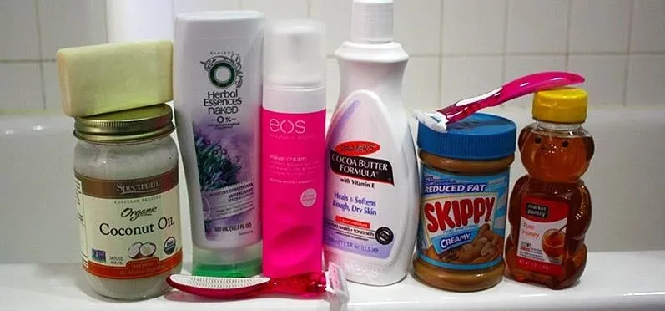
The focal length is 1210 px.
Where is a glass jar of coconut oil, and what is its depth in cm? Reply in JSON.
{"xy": [128, 201], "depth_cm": 88.3}
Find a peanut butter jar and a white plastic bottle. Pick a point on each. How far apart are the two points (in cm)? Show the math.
Peanut butter jar: at (463, 202), depth: about 91.8 cm
White plastic bottle: at (221, 136), depth: about 91.9 cm
Gap in the image plane: about 19.1 cm
Depth gap = 91.9 - 91.8 = 0.1 cm
Total distance = sqrt(gap in the image plane^2 + depth gap^2) = sqrt(19.1^2 + 0.1^2) = 19.1 cm
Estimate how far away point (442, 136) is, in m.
0.91
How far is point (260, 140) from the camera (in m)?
0.94
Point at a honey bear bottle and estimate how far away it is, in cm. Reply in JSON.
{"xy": [551, 193], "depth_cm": 93.4}
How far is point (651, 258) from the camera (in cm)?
99.9
